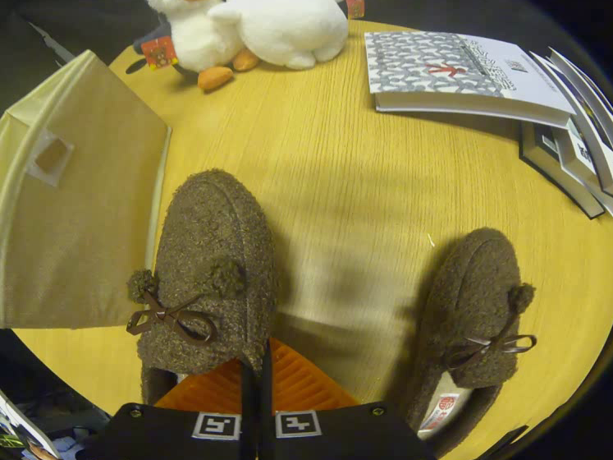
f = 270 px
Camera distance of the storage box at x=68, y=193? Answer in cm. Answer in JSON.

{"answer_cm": 13.4}

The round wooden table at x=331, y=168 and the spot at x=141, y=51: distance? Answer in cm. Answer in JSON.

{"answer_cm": 28.2}

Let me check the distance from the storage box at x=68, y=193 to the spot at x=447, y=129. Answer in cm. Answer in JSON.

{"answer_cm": 36.5}

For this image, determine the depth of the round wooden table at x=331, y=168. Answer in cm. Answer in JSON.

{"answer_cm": 25.5}

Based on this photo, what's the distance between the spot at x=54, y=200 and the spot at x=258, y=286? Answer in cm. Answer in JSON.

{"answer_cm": 15.4}

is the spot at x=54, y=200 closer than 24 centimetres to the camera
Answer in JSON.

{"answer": true}

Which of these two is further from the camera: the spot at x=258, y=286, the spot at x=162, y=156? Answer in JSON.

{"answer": "spot at x=162, y=156"}

